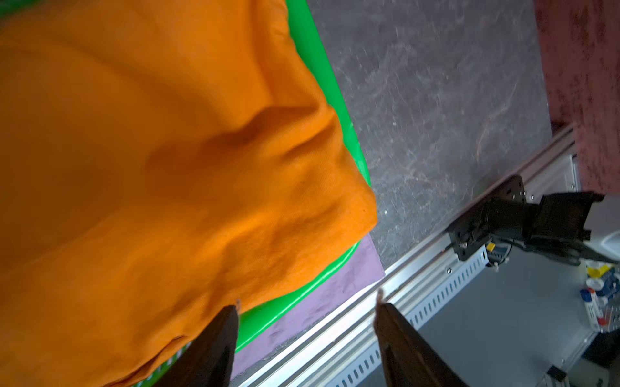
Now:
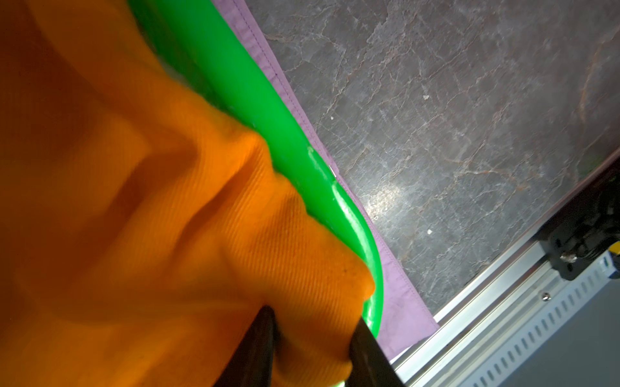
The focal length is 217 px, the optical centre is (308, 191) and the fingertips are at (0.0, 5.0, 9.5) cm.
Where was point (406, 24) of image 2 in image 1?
[388, 76]
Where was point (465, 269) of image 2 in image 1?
[404, 243]
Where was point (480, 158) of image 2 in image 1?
[420, 170]
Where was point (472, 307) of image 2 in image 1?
[406, 270]
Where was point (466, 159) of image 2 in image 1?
[412, 169]
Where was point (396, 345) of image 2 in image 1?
[357, 283]
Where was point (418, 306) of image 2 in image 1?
[375, 257]
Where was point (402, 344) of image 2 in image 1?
[361, 283]
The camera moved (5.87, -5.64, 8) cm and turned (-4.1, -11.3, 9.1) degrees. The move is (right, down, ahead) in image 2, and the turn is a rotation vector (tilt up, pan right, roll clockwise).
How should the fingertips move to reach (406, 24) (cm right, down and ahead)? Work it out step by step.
In image 1: (388, 76)
Lens distortion: small, but non-square pixels can throw off triangulation
Estimated depth ≈ 19.7 cm
Right of the camera ≈ 8.9 cm
Down from the camera ≈ -14.2 cm
From the fingertips = (right, down, depth) - fingertips = (8.9, -14.2, 19.7) - (0.0, 5.0, 9.5) = (8.9, -19.2, 10.2) cm
Between the fingers? no
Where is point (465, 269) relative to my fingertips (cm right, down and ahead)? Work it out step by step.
In image 1: (404, 243)
Lens distortion: small
With the camera's turn undone = (404, 243) rotated by (4.1, 11.3, -9.1) degrees = (466, 211)
Parallax in y = 211 - 269 = -58 px
Pixels from centre = 211 - 191 = 20 px
Depth = (focal length * move down - pixels from centre * move ahead) / parallax = (217 * (-5.64) - 20 * 8) / (-58) = (-1223.88 - 160) / (-58) = -1383.88 / (-58) = 23.9 cm
Right of the camera ≈ 17.4 cm
Down from the camera ≈ 8.0 cm
From the fingertips = (right, down, depth) - fingertips = (17.4, 8.0, 23.9) - (0.0, 5.0, 9.5) = (17.4, 3.0, 14.4) cm
Between the fingers? no
